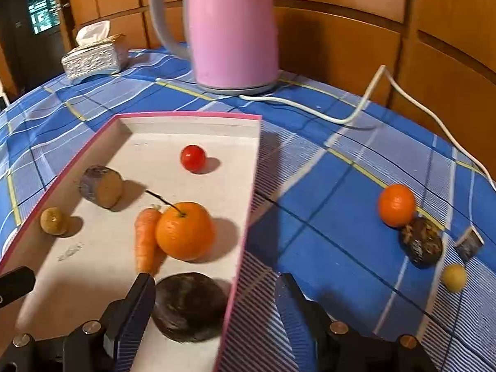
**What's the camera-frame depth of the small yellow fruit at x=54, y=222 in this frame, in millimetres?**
189 millimetres

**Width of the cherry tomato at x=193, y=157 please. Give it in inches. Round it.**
1 inch

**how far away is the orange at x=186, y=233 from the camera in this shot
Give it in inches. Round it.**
6 inches

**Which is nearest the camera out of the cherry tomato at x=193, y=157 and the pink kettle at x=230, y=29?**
the cherry tomato

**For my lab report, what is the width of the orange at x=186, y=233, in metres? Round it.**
0.04 metres

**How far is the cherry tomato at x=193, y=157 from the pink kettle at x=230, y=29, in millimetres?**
214 millimetres

